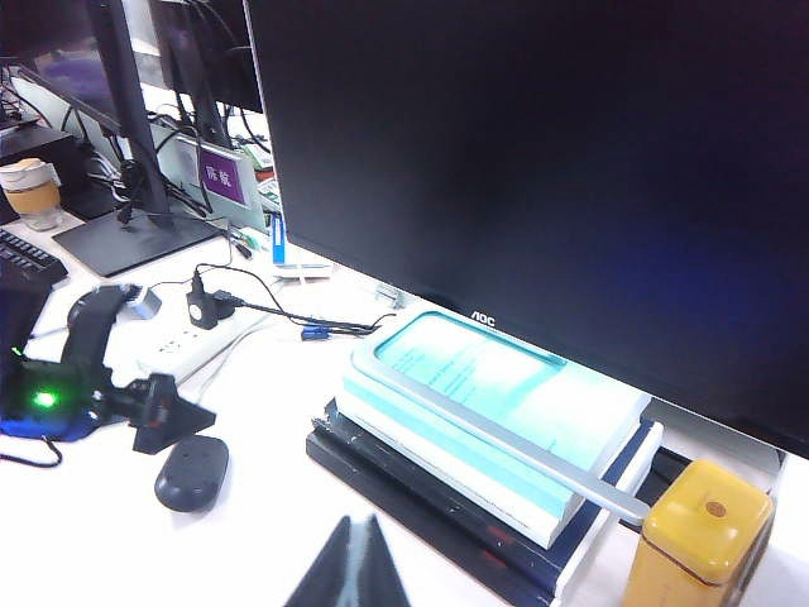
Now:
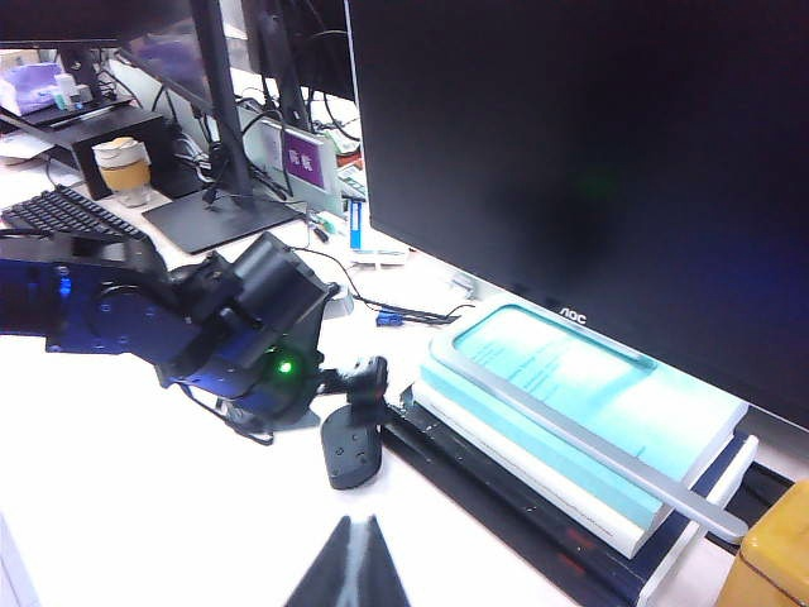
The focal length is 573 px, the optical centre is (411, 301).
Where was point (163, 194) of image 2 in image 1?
[75, 215]
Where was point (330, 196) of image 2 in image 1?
[251, 212]
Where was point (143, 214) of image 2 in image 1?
[54, 237]
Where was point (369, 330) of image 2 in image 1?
[295, 345]
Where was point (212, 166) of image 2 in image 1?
[126, 185]
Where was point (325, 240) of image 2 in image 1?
[248, 257]
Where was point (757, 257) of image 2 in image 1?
[636, 256]
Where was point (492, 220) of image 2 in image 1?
[402, 230]
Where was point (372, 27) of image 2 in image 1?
[274, 44]
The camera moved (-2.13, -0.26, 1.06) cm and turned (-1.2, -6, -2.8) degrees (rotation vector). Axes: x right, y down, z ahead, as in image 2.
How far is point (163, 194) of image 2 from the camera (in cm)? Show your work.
Match in image 1: (75, 215)
Lens distortion: small
Corrected for the turn = (75, 215) rotated by (1.2, 6, 2.8) degrees = (155, 193)
Parallax in x = 155 - 163 = -8 px, too small to triangulate
Depth by eye: about 123.2 cm
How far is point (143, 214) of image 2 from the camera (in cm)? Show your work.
Match in image 1: (54, 237)
Lens distortion: small
Corrected for the turn = (54, 237) rotated by (1.2, 6, 2.8) degrees = (135, 214)
Parallax in x = 135 - 143 = -8 px, too small to triangulate
Depth by eye: about 114.2 cm
